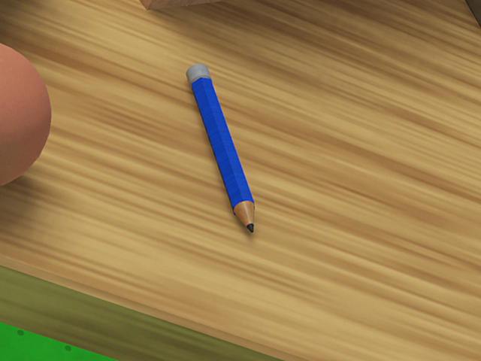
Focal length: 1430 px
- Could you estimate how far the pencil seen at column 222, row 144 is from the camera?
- 54.3 centimetres
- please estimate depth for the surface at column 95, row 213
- 49.9 centimetres
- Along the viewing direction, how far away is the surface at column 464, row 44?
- 69.1 centimetres
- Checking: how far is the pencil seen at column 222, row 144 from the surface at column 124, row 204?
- 5.3 centimetres
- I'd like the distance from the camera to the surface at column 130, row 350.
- 49.1 centimetres
